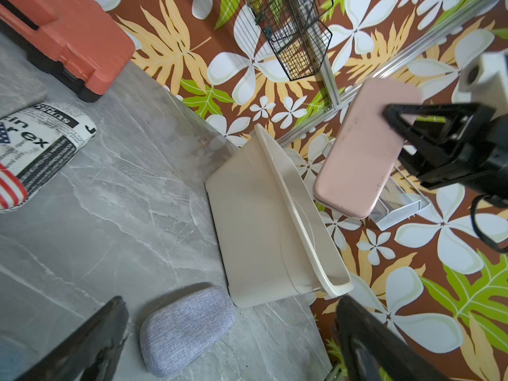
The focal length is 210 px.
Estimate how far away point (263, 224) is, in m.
0.37
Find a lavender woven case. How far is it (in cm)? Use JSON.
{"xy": [180, 331], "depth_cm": 24.3}
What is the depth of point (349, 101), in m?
0.82
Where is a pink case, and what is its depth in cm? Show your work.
Pixel: (360, 162)
Edge pixels: (337, 209), (397, 81)
Apparent span = sqrt((397 - 337)**2 + (209 - 81)**2) = 141 px
Physical span ~ 16.6 cm
Depth = focal length * physical span / apparent span = 210 * 16.6 / 141 = 24.7 cm
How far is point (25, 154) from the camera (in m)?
0.20
